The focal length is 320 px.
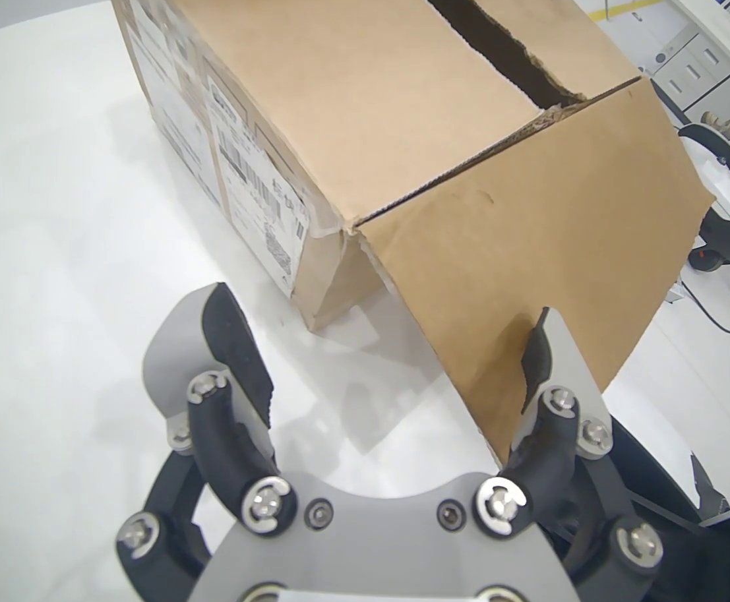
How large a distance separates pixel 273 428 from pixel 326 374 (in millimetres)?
52

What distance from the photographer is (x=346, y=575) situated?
4.9cm

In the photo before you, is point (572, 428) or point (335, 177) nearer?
point (572, 428)

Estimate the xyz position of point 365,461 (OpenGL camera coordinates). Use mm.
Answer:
(0, -121, -238)

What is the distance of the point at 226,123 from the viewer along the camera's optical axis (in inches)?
5.58

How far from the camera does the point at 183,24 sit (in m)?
0.122

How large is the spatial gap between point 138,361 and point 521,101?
10.93 inches

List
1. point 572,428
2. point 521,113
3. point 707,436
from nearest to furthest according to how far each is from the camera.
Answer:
point 572,428, point 521,113, point 707,436

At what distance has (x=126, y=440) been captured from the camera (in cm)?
20.4

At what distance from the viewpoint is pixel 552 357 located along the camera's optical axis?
0.097 metres

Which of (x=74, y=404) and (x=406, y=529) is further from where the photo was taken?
(x=74, y=404)

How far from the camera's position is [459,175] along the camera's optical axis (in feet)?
0.410

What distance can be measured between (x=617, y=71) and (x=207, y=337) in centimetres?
32.1

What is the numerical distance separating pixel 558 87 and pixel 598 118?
0.109 ft

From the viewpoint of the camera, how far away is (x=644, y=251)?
0.177 meters

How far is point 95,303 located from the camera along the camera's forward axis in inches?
8.75

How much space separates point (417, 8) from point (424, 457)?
29.5 centimetres

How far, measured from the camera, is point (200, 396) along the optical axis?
82 millimetres

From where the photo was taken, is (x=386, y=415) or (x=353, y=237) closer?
(x=353, y=237)

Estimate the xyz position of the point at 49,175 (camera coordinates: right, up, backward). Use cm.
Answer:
(-24.2, 9.6, -23.8)

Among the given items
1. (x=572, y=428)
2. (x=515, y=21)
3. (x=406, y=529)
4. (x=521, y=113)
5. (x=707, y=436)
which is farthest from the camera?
(x=707, y=436)

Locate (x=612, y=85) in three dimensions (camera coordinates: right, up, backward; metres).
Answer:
(0.176, 0.154, -0.198)

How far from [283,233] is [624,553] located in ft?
0.536
